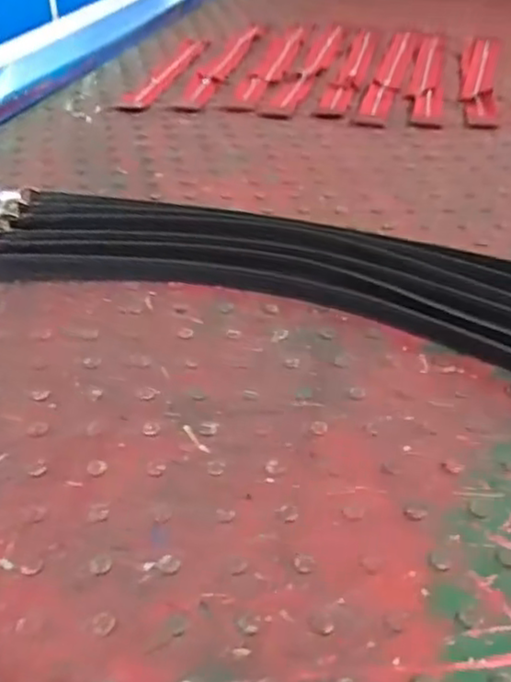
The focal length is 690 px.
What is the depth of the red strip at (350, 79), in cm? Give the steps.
Endpoints: (373, 32), (326, 117)
Physical span ≈ 12.7 cm
Span in pixels = √((373 − 326)² + (117 − 32)²) = 97 px
Depth = focal length × physical span / span in pixels = 690 × 12.7 / 97 = 90.3 cm
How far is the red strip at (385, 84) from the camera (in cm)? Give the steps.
Endpoints: (407, 32), (368, 125)
Physical span ≈ 12.9 cm
Span in pixels = √((407 − 368)² + (125 − 32)²) = 101 px
Depth = focal length × physical span / span in pixels = 690 × 12.9 / 101 = 88.1 cm
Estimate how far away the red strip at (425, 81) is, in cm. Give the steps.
Endpoints: (426, 36), (423, 126)
Physical span ≈ 11.4 cm
Span in pixels = √((426 − 423)² + (126 − 36)²) = 90 px
Depth = focal length × physical span / span in pixels = 690 × 11.4 / 90 = 87.4 cm
